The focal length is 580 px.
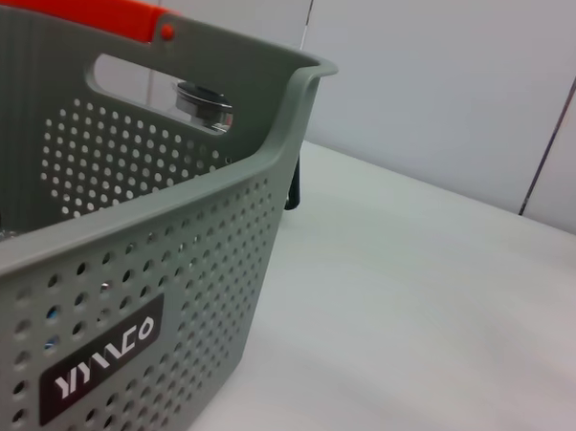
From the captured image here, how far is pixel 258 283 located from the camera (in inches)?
12.93

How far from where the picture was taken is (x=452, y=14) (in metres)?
0.820

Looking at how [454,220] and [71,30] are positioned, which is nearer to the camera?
[71,30]

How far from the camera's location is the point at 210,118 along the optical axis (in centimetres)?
53.6

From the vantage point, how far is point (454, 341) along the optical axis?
463 millimetres

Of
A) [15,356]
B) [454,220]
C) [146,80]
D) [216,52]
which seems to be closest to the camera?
[15,356]

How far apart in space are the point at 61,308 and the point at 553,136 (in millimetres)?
788

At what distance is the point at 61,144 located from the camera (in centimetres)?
41.4

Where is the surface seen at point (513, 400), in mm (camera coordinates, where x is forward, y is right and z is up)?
(407, 155, -128)

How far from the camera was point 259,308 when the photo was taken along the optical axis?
1.448ft

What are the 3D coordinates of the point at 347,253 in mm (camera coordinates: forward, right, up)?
(570, 59, -38)

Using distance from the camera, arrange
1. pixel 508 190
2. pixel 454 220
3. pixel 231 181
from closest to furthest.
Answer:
pixel 231 181, pixel 454 220, pixel 508 190

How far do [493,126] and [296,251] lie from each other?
43.8cm

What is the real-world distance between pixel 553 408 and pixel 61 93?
40.4cm

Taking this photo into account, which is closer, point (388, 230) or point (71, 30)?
point (71, 30)

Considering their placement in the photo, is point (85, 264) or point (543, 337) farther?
point (543, 337)

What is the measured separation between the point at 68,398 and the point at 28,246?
6.6 cm

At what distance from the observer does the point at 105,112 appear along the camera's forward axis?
0.398m

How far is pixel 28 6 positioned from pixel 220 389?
280 mm

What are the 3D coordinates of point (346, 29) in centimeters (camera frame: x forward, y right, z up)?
(88.0, 8.8, 27.9)

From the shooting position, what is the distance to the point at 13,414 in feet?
0.537

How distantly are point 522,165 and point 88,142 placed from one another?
25.18 inches

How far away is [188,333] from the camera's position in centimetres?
25.0
